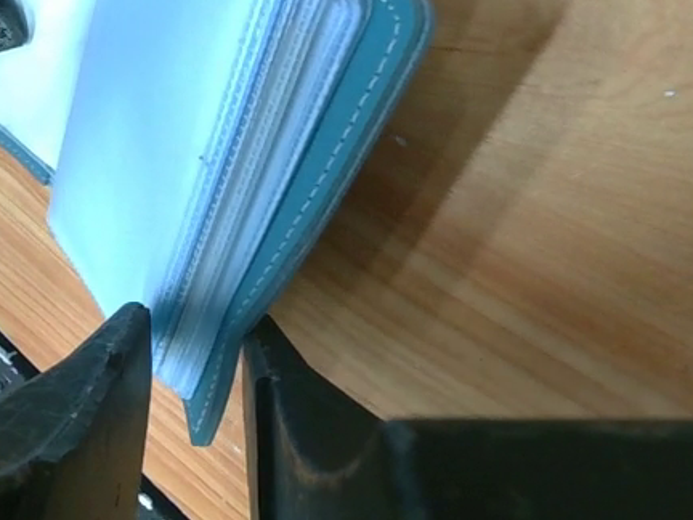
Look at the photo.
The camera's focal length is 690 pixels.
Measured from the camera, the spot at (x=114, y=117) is 14 cm away.
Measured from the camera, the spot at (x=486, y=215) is 13 cm away.
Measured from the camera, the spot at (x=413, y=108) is 13 cm away.
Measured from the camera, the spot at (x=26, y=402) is 9 cm away.
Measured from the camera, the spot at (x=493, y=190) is 13 cm away.
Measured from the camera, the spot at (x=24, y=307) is 23 cm away.
